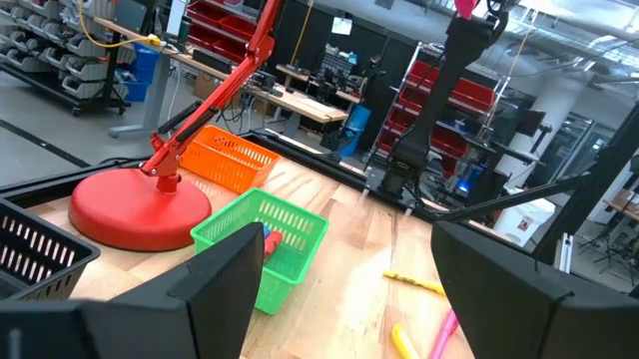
### Straight-line distance, gripper fingertips to the green bin seen at (x=256, y=207)? Reply in plain English.
My estimate: 34.2 cm.

### How much should the claw move across and up or down to aim at the black slotted plastic bin seen at (x=45, y=255)? Reply in plain English.
The offset is 22.6 cm left and 8.3 cm down.

### Report the distance the pink highlighter seen at (x=449, y=327) lies ahead of the fingertips along the gripper's heading. Reply in plain English.
It's 22.2 cm.

### The pink highlighter seen at (x=449, y=327) is the target. How far do I shift sideways and vertically to align? Reply in plain English.
15.0 cm right and 25.4 cm down should do it.

